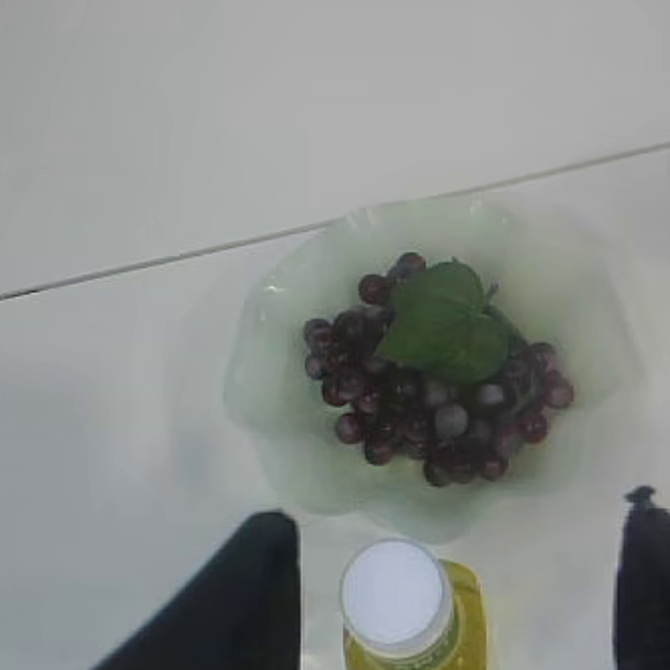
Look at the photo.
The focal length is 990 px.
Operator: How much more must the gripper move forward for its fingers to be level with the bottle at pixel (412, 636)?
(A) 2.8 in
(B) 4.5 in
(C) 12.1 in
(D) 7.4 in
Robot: (D) 7.4 in
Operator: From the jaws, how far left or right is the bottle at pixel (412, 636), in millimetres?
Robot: Left by 13 mm
